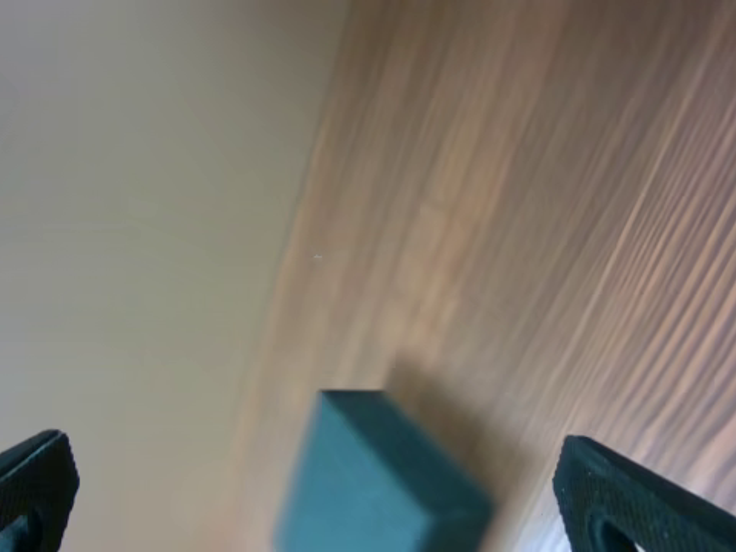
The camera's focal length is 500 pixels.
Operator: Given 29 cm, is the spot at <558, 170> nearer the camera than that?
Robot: No.
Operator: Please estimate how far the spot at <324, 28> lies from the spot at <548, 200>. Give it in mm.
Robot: Around 469 mm.
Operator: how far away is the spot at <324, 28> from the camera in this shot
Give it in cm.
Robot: Around 71.7 cm.
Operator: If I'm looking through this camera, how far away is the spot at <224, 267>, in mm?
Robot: Around 761 mm.
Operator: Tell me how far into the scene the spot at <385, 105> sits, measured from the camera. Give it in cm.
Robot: Around 62.9 cm.
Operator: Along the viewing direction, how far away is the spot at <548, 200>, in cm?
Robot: Around 42.4 cm.
